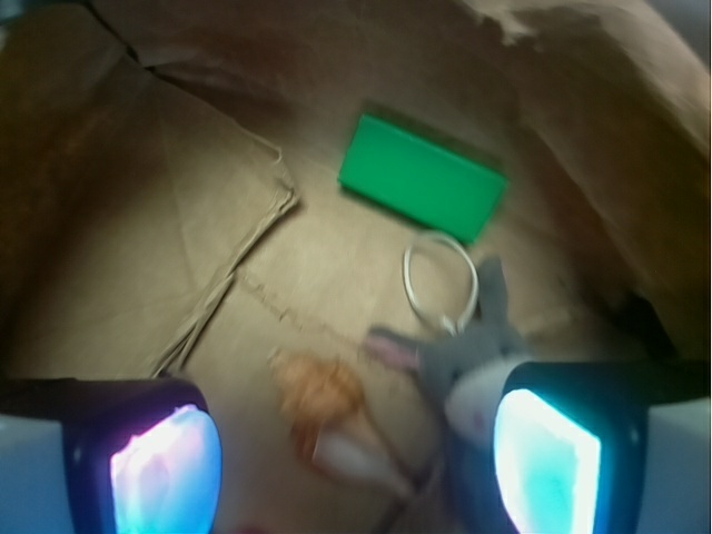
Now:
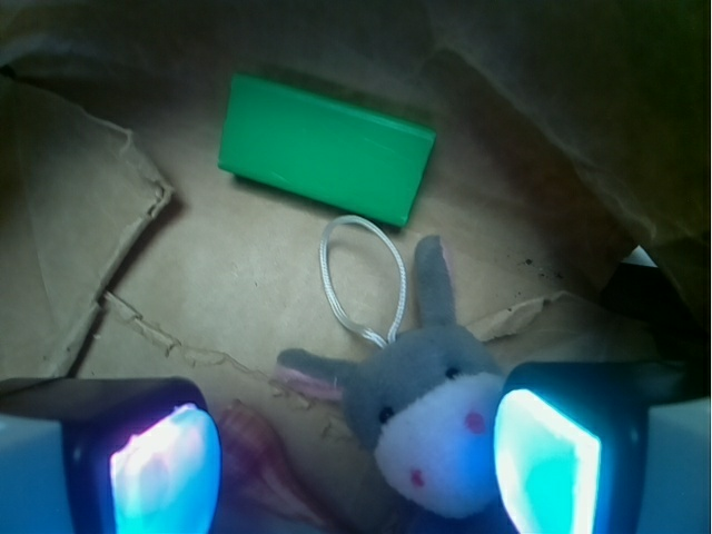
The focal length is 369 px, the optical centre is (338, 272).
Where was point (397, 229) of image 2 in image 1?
[466, 245]
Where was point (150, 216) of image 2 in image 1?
[280, 212]
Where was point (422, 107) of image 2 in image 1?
[498, 156]
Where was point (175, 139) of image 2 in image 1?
[298, 152]
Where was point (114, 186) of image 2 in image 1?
[249, 184]
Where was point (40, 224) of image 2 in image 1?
[183, 205]
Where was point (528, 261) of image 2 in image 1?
[560, 281]
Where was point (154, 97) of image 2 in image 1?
[284, 115]
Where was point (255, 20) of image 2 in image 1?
[385, 76]
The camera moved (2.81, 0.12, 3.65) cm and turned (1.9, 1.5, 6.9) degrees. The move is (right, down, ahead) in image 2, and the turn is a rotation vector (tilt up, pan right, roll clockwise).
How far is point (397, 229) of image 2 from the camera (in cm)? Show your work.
Match in image 1: (466, 245)
Lens distortion: small
Without the rotation = (466, 245) rotated by (-1.9, -1.5, -6.9) degrees = (452, 243)
Shift in x = 452 - 397 = 55 px
Pixels from centre = 452 - 338 = 114 px
Depth = (focal length * move right - pixels from centre * move ahead) / shift = (369 * 2.81 - 114 * 3.65) / 55 = (1036.89 - 416.1) / 55 = 620.79 / 55 = 11.3 cm
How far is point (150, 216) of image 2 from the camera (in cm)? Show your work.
Match in image 1: (280, 212)
Lens distortion: small
Without the rotation = (280, 212) rotated by (-1.9, -1.5, -6.9) degrees = (264, 232)
Shift in x = 264 - 150 = 114 px
Pixels from centre = 264 - 338 = -74 px
Depth = (focal length * move right - pixels from centre * move ahead) / shift = (369 * 2.81 - (-74) * 3.65) / 114 = (1036.89 - (-270.1)) / 114 = 1306.99 / 114 = 11.5 cm
